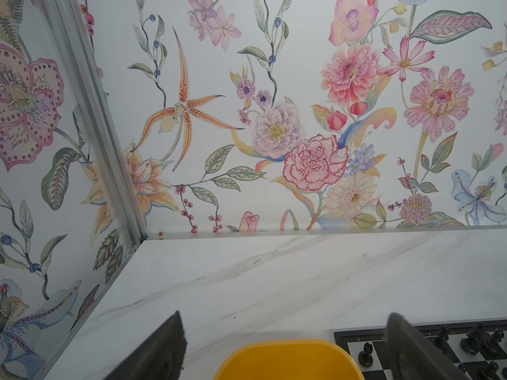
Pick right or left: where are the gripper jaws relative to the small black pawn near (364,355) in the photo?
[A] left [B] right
A
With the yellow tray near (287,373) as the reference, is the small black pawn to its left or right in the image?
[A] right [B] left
A
